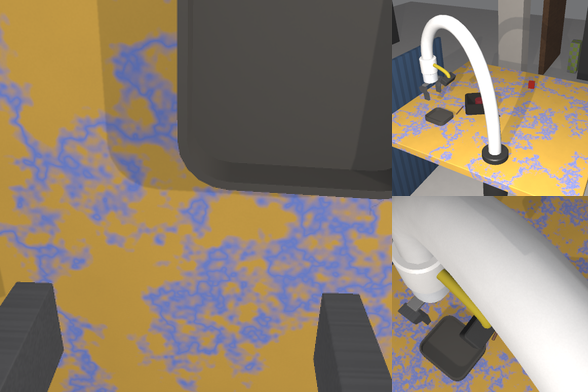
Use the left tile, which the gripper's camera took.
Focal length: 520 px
### hmm, the tray... left of my hand or right?
right

### Is the tray higher or lower than the gripper's aim point in the wrist camera, and by what distance? No need to be exact.
5 cm up

### what's the forward distance to the tray from the fingertips along the approach axis
No need to be exact.
around 7 cm

